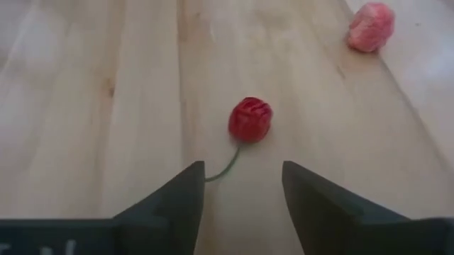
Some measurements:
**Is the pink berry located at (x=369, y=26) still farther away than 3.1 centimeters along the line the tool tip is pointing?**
Yes.

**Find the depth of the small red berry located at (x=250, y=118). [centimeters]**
12.3

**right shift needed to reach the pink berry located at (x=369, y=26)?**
Yes.

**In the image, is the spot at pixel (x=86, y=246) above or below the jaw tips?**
Below.

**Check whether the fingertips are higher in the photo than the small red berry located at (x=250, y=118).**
No.

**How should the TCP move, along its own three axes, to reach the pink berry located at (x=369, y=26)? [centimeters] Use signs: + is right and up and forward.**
8.2, 6.6, 6.4

